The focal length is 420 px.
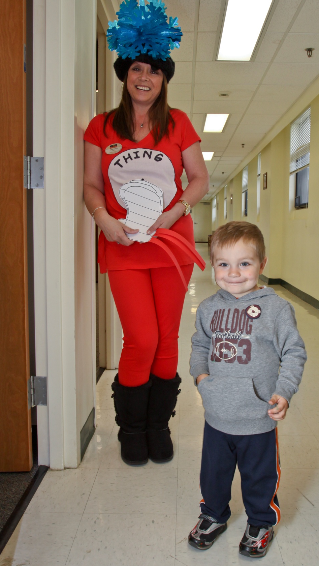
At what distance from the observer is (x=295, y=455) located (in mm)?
1620

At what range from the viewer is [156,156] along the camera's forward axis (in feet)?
4.64

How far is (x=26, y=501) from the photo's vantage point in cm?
133

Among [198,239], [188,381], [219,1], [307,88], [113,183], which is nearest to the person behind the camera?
[113,183]

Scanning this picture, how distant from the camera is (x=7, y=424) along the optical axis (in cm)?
146

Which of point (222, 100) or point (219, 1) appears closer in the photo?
point (219, 1)

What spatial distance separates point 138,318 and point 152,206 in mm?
391

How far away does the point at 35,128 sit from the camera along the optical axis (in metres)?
1.39

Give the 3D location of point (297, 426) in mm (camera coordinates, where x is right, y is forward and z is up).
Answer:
(614, 1867, -637)

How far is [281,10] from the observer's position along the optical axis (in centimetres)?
322

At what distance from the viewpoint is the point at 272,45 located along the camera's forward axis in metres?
3.79

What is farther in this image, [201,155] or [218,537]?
[201,155]

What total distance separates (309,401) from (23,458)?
4.64 ft

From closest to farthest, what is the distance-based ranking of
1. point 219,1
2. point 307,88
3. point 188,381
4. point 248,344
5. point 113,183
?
point 248,344, point 113,183, point 188,381, point 219,1, point 307,88

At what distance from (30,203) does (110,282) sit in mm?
397

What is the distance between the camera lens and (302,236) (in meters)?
5.90

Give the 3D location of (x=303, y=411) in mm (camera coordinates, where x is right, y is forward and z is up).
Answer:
(694, 2024, -618)

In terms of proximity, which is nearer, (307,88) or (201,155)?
(201,155)

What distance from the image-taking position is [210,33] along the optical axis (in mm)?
3592

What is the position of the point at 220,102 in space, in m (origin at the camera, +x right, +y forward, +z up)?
(0.81, 5.53, 2.39)

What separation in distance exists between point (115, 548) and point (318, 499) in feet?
2.18

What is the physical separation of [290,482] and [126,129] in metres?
1.35

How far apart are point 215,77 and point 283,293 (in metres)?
3.28
